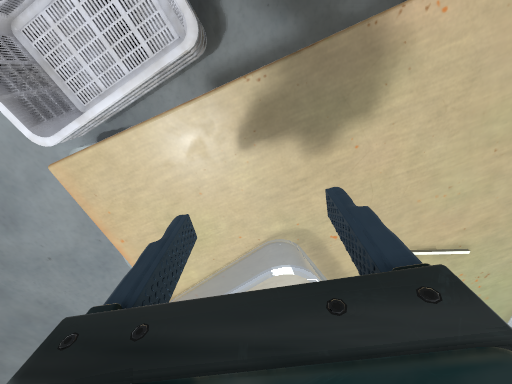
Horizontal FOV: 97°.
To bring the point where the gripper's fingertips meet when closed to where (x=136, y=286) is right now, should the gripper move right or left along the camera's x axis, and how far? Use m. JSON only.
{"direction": "left", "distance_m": 0.051}

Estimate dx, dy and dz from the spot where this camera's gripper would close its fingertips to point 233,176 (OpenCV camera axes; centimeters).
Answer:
(-3.0, -3.5, 13.9)

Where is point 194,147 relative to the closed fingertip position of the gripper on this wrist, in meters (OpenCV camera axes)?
(-0.075, -0.069, 0.121)

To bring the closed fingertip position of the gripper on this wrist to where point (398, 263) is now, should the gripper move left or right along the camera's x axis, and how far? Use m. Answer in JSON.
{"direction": "right", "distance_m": 0.047}

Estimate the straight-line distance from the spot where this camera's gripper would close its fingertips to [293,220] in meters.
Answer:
0.181

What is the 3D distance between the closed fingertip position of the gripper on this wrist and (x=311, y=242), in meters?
0.215

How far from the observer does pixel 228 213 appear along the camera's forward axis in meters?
0.314

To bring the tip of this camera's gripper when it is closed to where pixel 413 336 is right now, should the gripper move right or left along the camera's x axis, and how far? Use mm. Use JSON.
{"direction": "right", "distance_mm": 30}

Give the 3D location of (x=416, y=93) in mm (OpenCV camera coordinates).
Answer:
(182, -112, 257)

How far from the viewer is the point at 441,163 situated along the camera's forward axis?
294 mm

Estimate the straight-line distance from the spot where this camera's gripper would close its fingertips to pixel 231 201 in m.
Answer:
0.158

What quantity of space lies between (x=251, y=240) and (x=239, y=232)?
2.3cm

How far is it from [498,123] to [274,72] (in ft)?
0.918

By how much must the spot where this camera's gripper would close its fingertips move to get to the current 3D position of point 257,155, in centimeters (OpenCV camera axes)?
(0.1, -6.0, 12.9)

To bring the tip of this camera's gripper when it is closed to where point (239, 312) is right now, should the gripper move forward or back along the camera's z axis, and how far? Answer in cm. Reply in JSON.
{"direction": "back", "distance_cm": 9.4}

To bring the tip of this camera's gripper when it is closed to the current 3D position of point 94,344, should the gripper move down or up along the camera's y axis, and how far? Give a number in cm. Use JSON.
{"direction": "down", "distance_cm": 2.4}

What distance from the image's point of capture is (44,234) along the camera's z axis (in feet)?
3.785

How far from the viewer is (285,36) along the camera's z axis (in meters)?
0.834

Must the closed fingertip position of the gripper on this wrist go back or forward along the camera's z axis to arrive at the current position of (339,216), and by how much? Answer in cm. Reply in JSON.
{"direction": "back", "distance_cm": 3.5}

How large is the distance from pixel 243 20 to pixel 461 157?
827 millimetres
